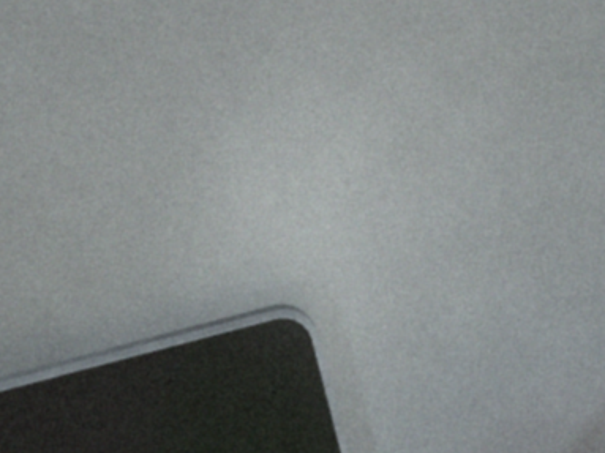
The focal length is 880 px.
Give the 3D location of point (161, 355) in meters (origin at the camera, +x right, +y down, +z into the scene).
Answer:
(-0.038, 0.035, 0.238)

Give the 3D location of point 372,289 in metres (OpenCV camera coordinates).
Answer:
(0.019, 0.018, 0.250)

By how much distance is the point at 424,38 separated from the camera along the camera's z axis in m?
0.238

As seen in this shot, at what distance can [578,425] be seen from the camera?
264 millimetres

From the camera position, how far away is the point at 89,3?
227 millimetres

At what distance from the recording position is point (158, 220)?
23.9 centimetres

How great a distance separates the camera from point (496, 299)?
0.254 meters

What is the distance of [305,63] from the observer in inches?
9.28

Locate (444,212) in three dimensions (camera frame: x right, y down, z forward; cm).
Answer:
(3.9, -0.4, 24.8)

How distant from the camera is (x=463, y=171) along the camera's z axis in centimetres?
24.6

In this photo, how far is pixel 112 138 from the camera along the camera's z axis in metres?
0.234

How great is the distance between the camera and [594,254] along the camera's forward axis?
25.4cm
